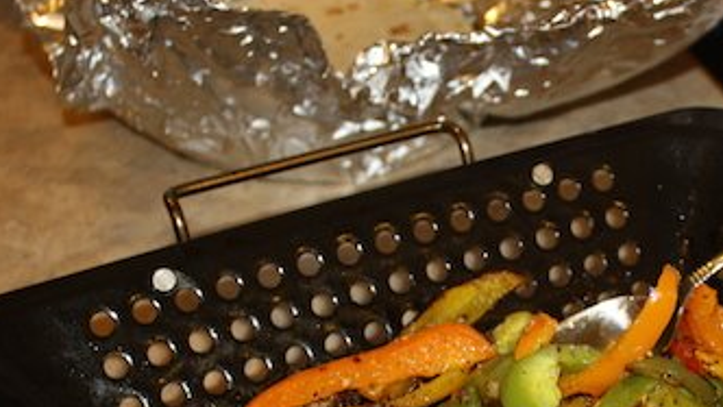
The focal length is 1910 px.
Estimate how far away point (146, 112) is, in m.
0.703
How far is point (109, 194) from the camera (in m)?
0.733
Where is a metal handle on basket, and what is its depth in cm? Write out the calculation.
Location: (310, 159)
Opposite edges: (164, 203), (458, 125)
Span in pixels = √((458 - 164)² + (203 - 125)²) = 304 px
Real span ≈ 9.5 cm
Depth = focal length × real span / span in pixels = 1910 × 9.5 / 304 = 59.7 cm
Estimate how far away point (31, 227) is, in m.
0.715
